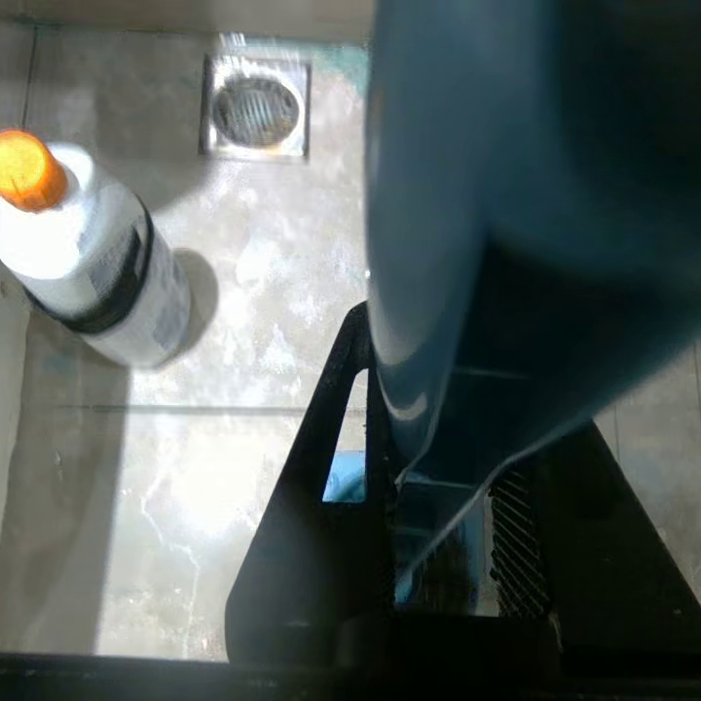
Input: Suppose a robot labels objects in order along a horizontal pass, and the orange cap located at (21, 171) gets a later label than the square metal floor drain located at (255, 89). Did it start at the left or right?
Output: right
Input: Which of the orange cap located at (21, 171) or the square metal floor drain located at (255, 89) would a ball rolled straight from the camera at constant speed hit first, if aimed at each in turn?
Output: the orange cap
